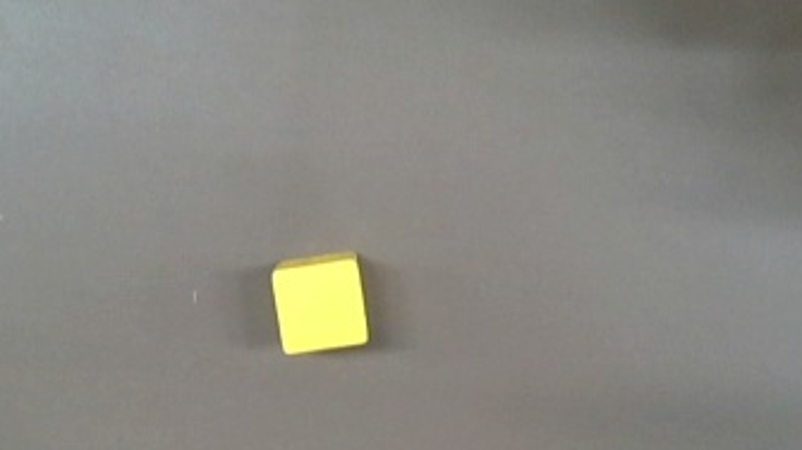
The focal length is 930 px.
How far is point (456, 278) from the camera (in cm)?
57.1
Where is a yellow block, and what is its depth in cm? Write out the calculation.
Position in the image: (319, 293)
Edge pixels: (313, 256), (326, 348)
Size in pixels = sqrt((326 - 313)^2 + (348 - 256)^2) = 93 px
True size: about 5.3 cm
Depth = focal length * true size / size in pixels = 930 * 5.3 / 93 = 53.0 cm
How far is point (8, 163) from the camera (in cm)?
56.6
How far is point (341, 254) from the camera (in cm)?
55.3
